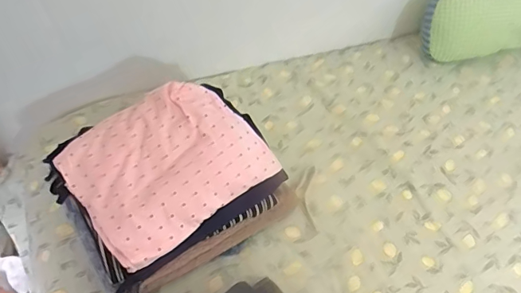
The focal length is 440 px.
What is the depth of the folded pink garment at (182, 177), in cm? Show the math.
Endpoints: (93, 227), (249, 124)
Physical span ≈ 28.4 cm
Span in the image = √((249 − 93)² + (227 − 124)²) = 187 px
Depth = focal length × physical span / span in the image = 440 × 28.4 / 187 = 66.8 cm
